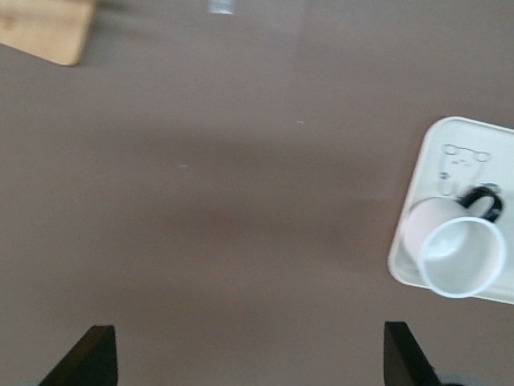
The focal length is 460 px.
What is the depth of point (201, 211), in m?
0.548
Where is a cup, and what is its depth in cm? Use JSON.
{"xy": [457, 248], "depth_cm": 57.8}
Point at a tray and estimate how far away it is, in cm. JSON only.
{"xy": [464, 154], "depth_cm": 54.9}
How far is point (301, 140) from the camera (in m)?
0.535
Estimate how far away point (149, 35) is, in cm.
49.9
